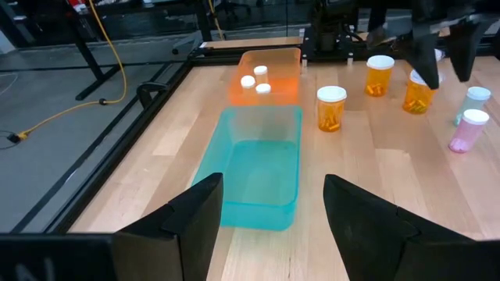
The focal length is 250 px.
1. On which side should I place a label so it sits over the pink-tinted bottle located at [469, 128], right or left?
Right.
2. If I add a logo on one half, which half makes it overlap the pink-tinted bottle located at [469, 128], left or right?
Right.
